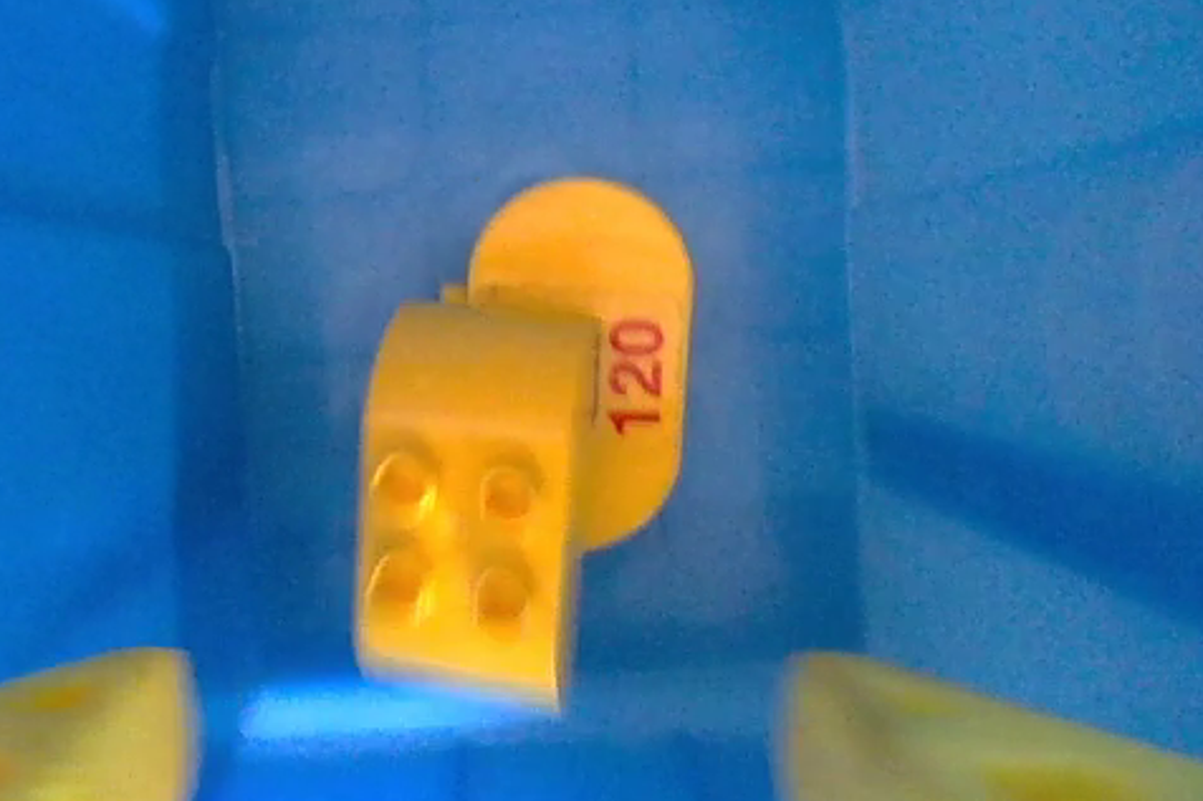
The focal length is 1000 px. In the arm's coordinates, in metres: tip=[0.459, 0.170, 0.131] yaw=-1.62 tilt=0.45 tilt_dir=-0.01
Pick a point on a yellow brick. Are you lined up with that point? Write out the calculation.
Yellow brick: pixel (466, 496)
Where the gripper would land: (493, 575)
Gap right in the picture ≈ -0.005 m
Gap up in the picture ≈ 0.012 m
Picture right, in the arm's axes = (cos(yaw), sin(yaw)) = (cos(-1.62), sin(-1.62)) = (-0.049, -0.999)
Picture up, in the arm's axes = (-sin(yaw), cos(yaw)) = (0.999, -0.049)
Move = gap right × picture right + gap up × picture up = -0.005 × (-0.049, -0.999) + 0.012 × (0.999, -0.049) = (0.012, 0.004) m
Goal = tip + move = (0.459, 0.170) + (0.012, 0.004) = (0.471, 0.174) m
Distance to move = √(0.012² + 0.004²) = 0.013 m
Lined up (within 0.02 m)? 0.013 < 0.02, so yes
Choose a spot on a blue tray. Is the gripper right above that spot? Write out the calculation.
Blue tray: pixel (986, 246)
Where the gripper would land: (493, 575)
Gap right in the picture ≈ 0.073 m
Gap up in the picture ≈ 0.048 m
Picture right, in the arm's axes = (cos(yaw), sin(yaw)) = (cos(-1.62), sin(-1.62)) = (-0.049, -0.999)
Picture up, in the arm's axes = (-sin(yaw), cos(yaw)) = (0.999, -0.049)
Move = gap right × picture right + gap up × picture up = 0.073 × (-0.049, -0.999) + 0.048 × (0.999, -0.049) = (0.044, -0.075) m
Goal = tip + move = (0.459, 0.170) + (0.044, -0.075) = (0.503, 0.095) m
Distance to move = √(0.044² + (-0.075)²) = 0.087 m
Lined up (within 0.02 m)? 0.087 ≥ 0.02, so no
